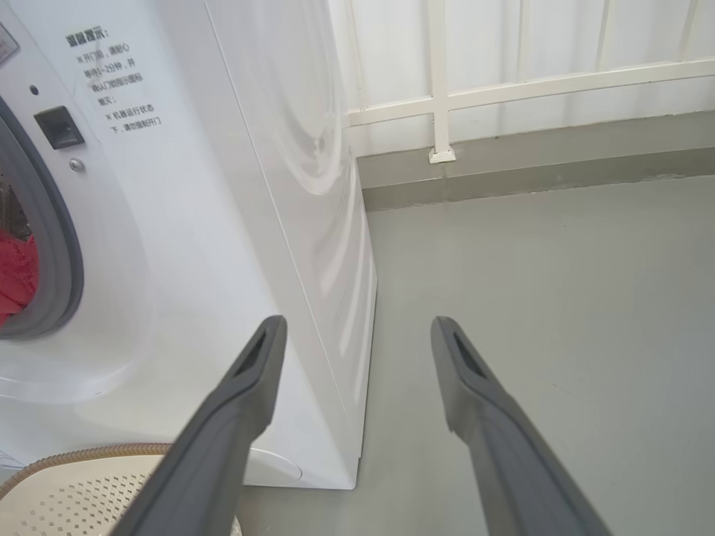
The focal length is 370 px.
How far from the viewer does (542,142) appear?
0.947m

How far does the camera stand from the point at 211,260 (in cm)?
21.9

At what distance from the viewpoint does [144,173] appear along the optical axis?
0.189 m

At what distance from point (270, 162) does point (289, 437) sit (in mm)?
250

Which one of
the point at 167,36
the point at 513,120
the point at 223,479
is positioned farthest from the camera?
the point at 513,120

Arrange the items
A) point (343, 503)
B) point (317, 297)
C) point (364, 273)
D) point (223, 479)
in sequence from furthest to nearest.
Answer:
point (364, 273), point (343, 503), point (317, 297), point (223, 479)

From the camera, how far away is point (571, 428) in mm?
443

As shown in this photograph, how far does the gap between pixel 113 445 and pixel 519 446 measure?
478mm

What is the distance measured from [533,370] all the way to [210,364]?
1.425 ft

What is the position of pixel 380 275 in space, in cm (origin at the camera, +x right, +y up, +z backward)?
(4.5, -1.7, -74.2)

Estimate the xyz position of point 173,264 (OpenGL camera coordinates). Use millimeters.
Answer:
(-116, 2, -225)

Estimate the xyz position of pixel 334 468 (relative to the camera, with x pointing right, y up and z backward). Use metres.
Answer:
(-0.025, -0.209, -0.376)

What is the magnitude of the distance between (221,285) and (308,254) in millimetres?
95

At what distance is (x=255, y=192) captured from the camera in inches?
8.77

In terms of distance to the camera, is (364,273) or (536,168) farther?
(536,168)

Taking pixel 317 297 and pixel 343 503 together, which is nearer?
pixel 317 297

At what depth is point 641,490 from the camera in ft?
1.240

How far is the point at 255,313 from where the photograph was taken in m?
0.243

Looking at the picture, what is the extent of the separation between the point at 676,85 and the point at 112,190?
127.2cm

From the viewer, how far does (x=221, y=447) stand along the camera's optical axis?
0.062 metres

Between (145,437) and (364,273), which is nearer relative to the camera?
(145,437)

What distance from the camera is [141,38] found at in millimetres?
150

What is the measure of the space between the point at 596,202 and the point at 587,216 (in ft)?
0.199
